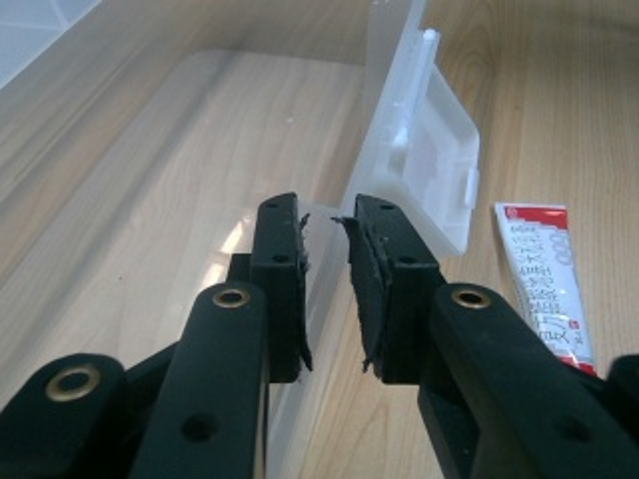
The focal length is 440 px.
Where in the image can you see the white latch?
(426,164)

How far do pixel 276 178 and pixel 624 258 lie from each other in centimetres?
18.3

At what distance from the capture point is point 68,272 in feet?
0.72

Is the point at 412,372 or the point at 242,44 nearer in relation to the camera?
the point at 412,372

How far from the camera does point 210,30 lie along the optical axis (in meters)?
0.36

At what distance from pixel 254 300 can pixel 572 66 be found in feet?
1.07

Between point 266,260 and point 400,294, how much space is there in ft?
0.09

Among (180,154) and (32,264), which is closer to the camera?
(32,264)

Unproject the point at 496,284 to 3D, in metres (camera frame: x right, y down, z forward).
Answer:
(0.084, 0.021, 0.211)

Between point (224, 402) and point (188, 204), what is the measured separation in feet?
0.67

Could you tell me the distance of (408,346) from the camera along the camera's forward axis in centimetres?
8.4

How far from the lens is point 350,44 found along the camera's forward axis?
336 mm

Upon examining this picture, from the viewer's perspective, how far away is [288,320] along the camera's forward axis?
8.3cm

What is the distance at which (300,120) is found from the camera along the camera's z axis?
0.934 ft

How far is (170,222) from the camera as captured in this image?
0.780 ft

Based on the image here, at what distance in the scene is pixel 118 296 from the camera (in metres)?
0.21

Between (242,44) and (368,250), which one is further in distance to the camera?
(242,44)

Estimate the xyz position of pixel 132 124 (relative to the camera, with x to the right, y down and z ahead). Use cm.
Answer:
(-12.7, -7.8, 28.7)
